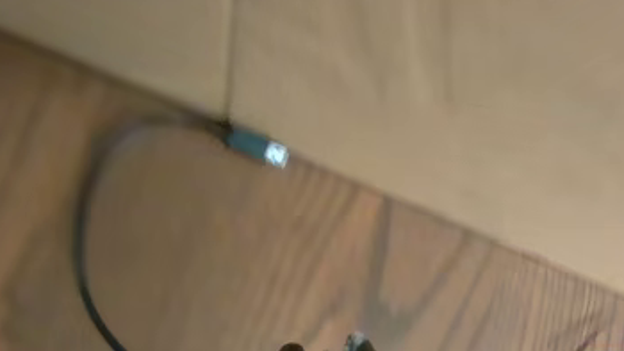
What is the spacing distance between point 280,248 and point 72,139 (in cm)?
15.3

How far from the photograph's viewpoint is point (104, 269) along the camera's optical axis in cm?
35.8

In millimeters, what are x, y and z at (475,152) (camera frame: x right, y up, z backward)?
(82, 12, -291)

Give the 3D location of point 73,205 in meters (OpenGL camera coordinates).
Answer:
(-0.151, -0.019, -0.365)

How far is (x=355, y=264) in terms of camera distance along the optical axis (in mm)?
385

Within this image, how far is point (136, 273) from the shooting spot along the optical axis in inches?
14.21

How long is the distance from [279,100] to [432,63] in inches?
4.35

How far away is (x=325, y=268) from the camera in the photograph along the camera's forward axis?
381 millimetres

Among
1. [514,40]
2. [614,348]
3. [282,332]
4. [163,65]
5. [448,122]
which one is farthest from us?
[614,348]

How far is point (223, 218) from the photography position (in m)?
0.38

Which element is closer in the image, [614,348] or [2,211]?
[2,211]

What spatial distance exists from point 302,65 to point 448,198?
14.4 cm

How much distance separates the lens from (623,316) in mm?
407

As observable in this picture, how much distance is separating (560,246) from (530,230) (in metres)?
0.02

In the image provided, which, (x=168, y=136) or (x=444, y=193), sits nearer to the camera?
(x=444, y=193)

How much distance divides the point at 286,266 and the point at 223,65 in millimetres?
141

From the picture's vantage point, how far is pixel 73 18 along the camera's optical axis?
33.0cm

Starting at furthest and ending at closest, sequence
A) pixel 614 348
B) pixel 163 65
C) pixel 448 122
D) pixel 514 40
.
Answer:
pixel 614 348
pixel 163 65
pixel 448 122
pixel 514 40

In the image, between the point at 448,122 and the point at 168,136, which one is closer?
the point at 448,122

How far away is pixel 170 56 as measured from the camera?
12.74 inches

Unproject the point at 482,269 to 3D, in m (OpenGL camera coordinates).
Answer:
(0.118, -0.066, -0.398)

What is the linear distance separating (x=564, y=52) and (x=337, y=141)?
0.550ft

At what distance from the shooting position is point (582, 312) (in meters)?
0.40
